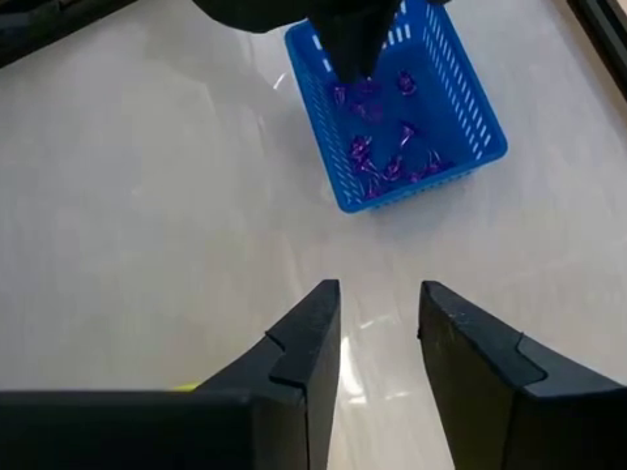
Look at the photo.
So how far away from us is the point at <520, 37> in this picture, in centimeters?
32.6 centimetres
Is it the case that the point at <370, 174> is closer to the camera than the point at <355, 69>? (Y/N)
N
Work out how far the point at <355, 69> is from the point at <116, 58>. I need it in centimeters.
28.4 centimetres
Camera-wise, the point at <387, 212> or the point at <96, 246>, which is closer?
the point at <387, 212>
